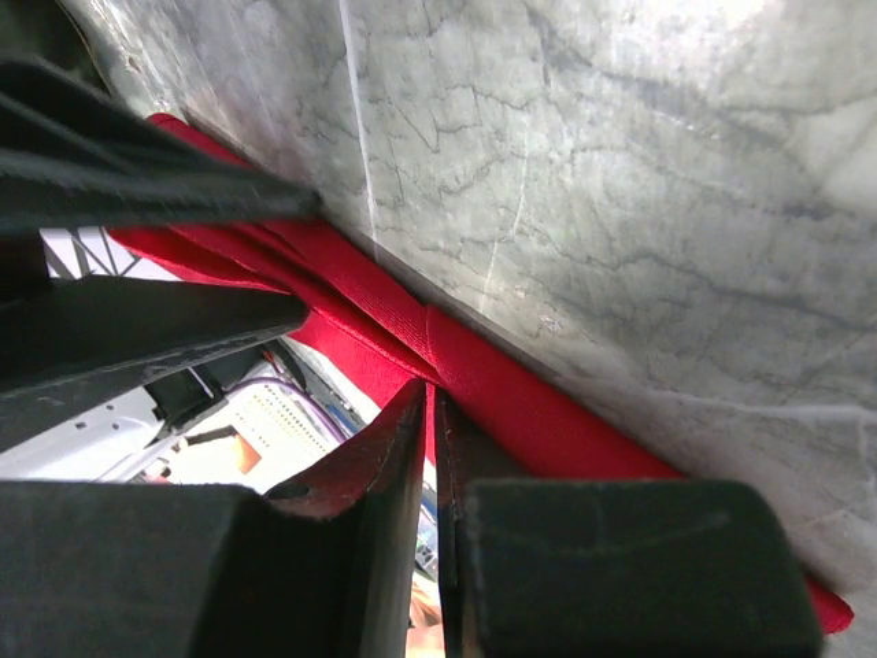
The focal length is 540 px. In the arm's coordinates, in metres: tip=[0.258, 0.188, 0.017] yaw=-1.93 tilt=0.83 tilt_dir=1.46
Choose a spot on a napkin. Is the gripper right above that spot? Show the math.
Napkin: at (548, 398)
Where the gripper would land: (429, 392)
Offset right in the picture ≈ 0.031 m
Offset up in the picture ≈ 0.044 m
Picture right, in the arm's axes = (cos(yaw), sin(yaw)) = (cos(-1.93), sin(-1.93)) = (-0.352, -0.936)
Picture up, in the arm's axes = (-sin(yaw), cos(yaw)) = (0.936, -0.352)
Move = offset right · picture right + offset up · picture up = 0.031 · (-0.352, -0.936) + 0.044 · (0.936, -0.352) = (0.030, -0.045) m
New position = tip + move = (0.258, 0.188) + (0.030, -0.045) = (0.288, 0.143) m
Length of the move = √(0.030² + (-0.045)²) = 0.054 m
Lined up (within 0.02 m)? 0.054 ≥ 0.02, so no
